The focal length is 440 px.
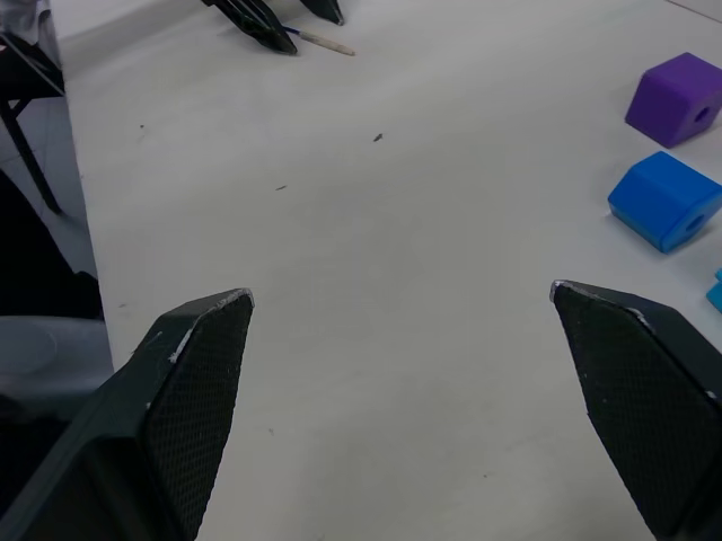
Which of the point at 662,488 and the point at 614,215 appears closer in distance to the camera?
the point at 662,488

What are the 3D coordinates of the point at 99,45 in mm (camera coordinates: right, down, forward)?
(-223, -189, 372)

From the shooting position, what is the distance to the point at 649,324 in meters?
0.070

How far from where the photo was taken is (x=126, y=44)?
367 millimetres

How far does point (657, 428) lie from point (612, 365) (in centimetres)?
1.4

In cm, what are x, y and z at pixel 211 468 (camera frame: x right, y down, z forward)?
(-2.6, 3.5, 7.7)

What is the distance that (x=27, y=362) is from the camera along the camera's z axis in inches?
13.92

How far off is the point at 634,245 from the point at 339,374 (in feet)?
0.457

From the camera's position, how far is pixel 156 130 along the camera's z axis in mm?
289

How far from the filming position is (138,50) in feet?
1.175

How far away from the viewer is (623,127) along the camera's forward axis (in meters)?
0.236

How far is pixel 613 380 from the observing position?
0.259 ft

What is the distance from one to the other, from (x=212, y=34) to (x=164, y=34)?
0.157 feet

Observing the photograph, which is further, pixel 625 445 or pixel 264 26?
pixel 264 26

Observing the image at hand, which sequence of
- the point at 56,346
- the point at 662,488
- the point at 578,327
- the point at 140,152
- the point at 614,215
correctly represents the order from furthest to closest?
the point at 56,346
the point at 140,152
the point at 614,215
the point at 578,327
the point at 662,488

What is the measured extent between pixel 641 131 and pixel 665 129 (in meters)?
0.014

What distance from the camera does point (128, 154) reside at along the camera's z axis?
0.276 meters

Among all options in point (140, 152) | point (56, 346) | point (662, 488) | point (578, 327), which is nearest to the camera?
point (662, 488)

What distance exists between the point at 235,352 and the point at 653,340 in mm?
76

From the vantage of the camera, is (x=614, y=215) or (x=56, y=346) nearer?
(x=614, y=215)

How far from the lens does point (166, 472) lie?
0.060 metres

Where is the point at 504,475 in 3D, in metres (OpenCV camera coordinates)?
(0.043, 0.062, 0.130)

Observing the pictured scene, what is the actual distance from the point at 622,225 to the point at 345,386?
0.143 m
